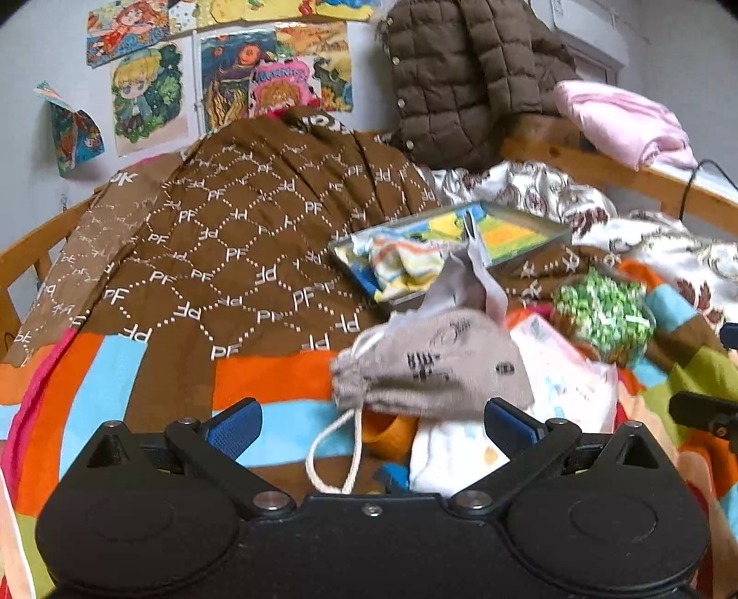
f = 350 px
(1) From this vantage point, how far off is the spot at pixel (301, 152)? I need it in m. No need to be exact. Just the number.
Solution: 0.70
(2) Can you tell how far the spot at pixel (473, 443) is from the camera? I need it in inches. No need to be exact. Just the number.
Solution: 9
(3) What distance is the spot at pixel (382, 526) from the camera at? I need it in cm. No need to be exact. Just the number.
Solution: 5
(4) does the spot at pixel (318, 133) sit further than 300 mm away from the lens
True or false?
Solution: True.
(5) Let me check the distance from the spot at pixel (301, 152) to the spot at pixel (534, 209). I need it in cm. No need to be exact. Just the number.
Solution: 53
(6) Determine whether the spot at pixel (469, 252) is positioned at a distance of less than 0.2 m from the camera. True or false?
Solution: False.
